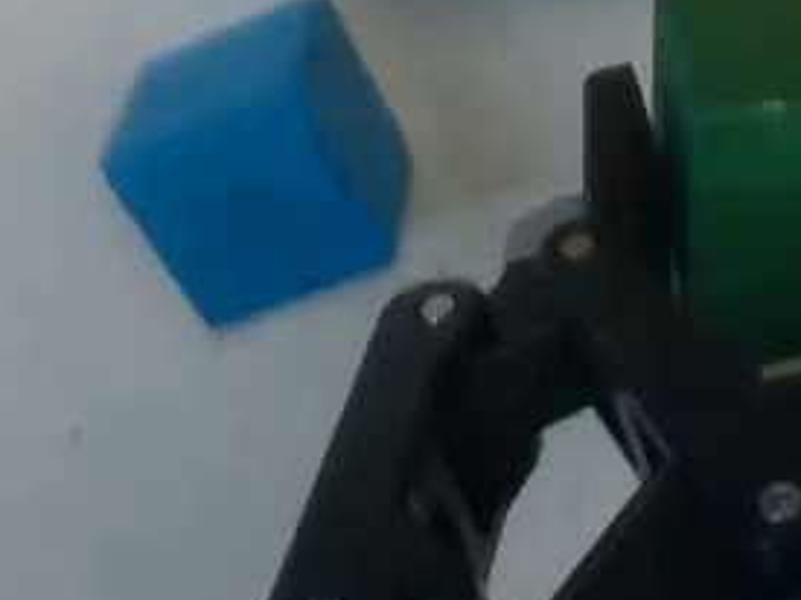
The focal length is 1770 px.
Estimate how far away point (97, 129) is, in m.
0.434
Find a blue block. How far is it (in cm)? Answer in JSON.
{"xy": [260, 164], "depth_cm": 38.3}
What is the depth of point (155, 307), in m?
0.464
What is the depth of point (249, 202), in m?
0.389
